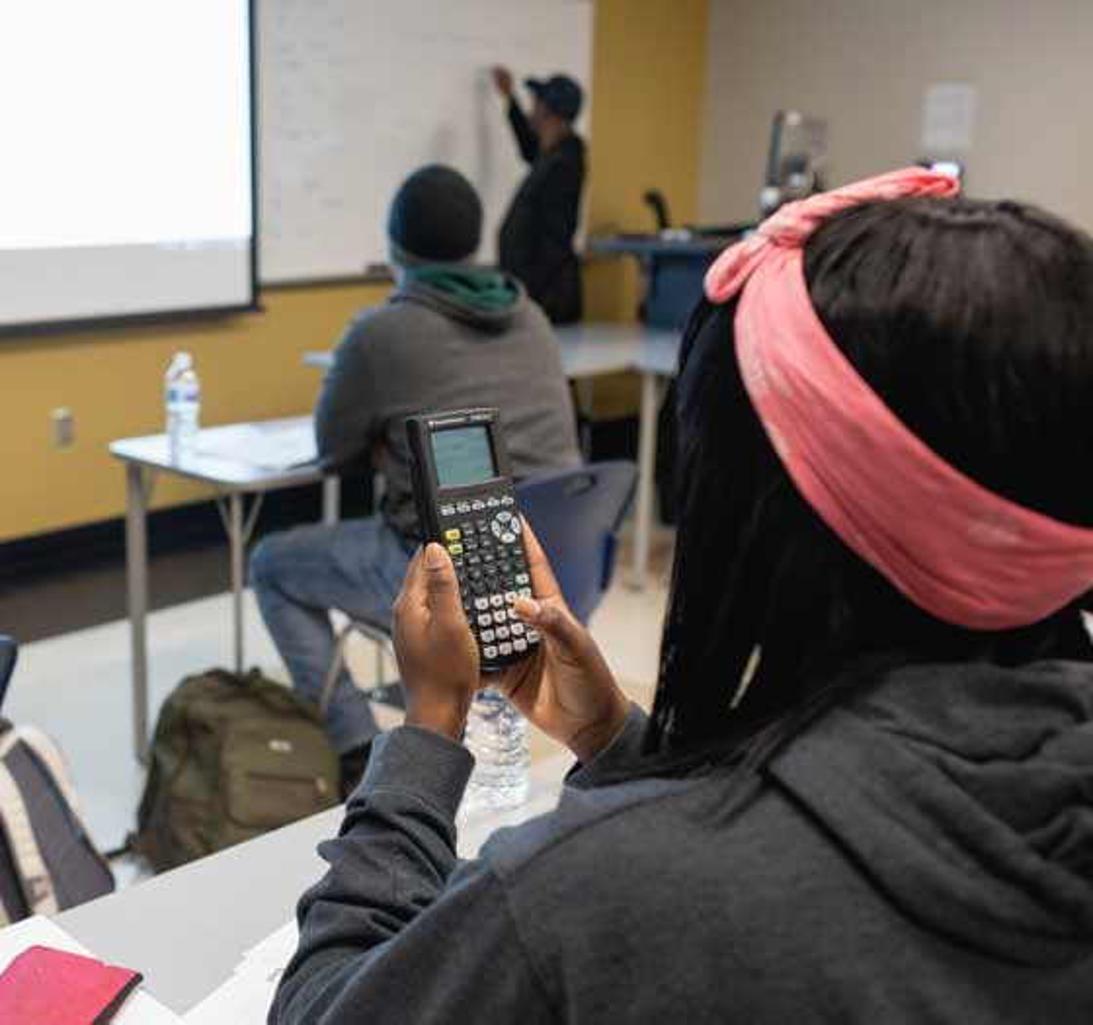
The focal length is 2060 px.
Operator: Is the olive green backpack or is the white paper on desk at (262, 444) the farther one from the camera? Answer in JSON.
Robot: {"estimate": "white paper on desk"}
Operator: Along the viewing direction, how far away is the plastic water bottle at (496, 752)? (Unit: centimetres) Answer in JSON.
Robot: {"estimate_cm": 246}
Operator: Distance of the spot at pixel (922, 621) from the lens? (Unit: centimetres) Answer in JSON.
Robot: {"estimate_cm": 172}
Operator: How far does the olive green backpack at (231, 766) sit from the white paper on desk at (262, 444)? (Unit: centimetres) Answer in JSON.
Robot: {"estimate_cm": 76}
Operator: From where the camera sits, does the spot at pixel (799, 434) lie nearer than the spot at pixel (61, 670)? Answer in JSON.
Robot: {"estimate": true}
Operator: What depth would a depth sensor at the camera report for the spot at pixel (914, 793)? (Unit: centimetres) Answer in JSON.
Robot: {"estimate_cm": 164}
